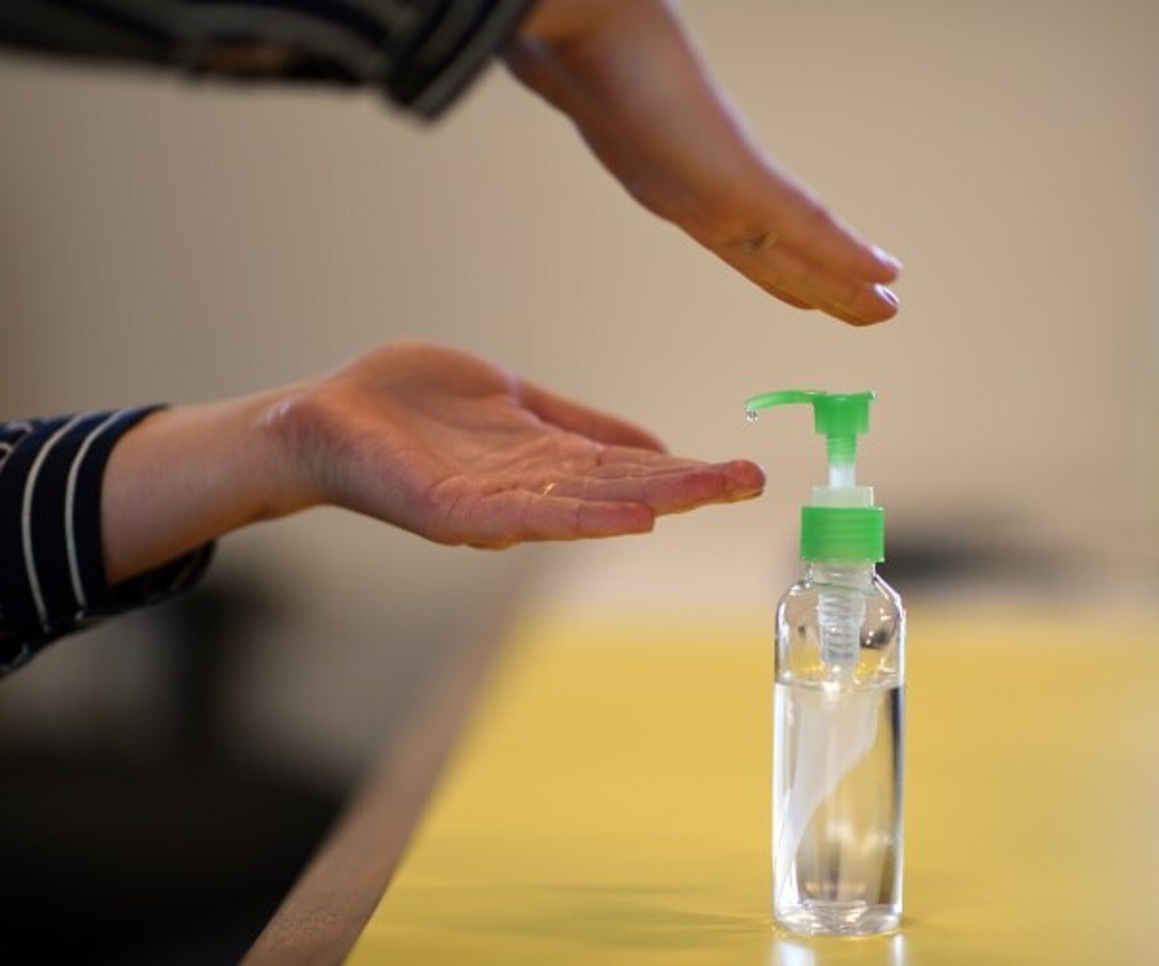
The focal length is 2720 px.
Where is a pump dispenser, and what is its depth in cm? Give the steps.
Position in the image: (839, 700)
Edges: (835, 395), (839, 932)
Size in pixels = sqrt((839 - 835)^2 + (932 - 395)^2) = 537 px
True size: about 16.3 cm
Distance from the camera = focal length * true size / size in pixels = 2720 * 16.3 / 537 = 82.6 cm
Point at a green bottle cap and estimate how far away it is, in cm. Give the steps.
Position in the image: (843, 495)
Edges: (816, 391), (854, 561)
Size in pixels = sqrt((854 - 816)^2 + (561 - 391)^2) = 174 px
True size: about 5.2 cm
Distance from the camera = focal length * true size / size in pixels = 2720 * 5.2 / 174 = 81.3 cm
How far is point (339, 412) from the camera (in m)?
0.916
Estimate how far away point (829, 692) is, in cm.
83.0
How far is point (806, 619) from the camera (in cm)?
83.2
